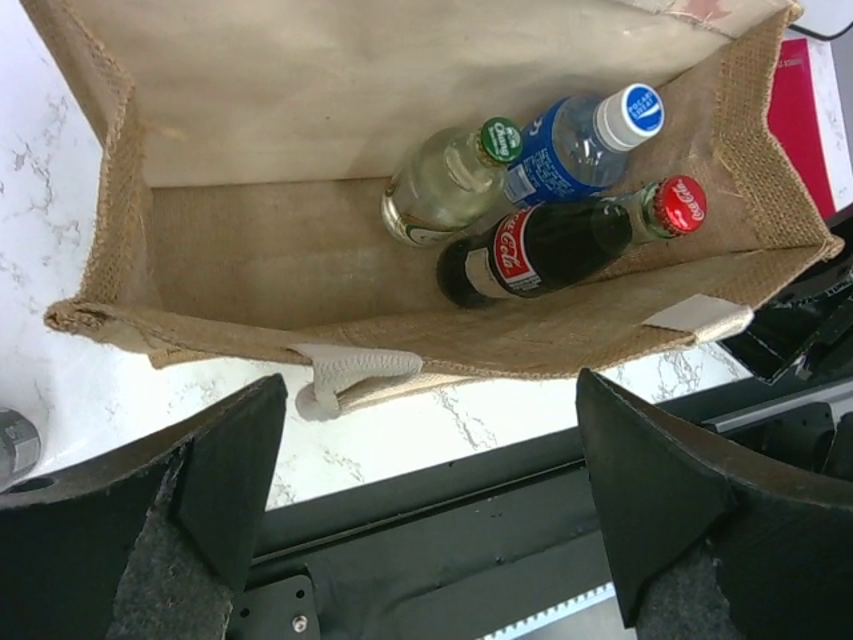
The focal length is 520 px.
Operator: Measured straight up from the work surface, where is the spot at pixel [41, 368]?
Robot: 0.0 inches
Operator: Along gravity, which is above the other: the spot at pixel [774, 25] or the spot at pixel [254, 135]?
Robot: the spot at pixel [774, 25]
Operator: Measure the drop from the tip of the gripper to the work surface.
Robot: 11.1 inches
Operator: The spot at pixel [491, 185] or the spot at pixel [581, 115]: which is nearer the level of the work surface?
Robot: the spot at pixel [491, 185]
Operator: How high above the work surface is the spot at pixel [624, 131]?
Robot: 8.0 inches
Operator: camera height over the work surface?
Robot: 16.6 inches
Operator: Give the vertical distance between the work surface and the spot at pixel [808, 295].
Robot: 9.0 inches
